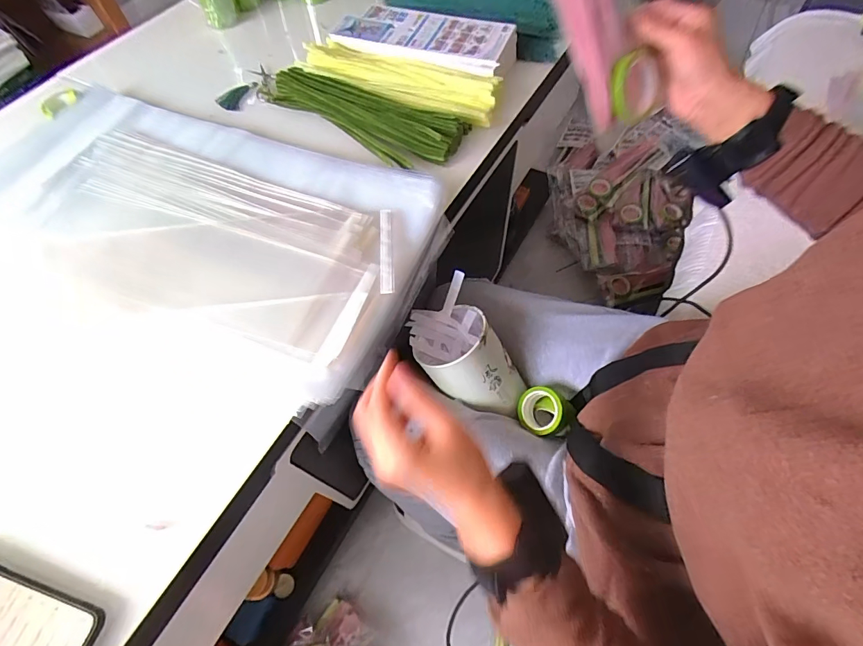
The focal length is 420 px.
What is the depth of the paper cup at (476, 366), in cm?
54.9
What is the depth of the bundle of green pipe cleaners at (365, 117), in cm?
58.6
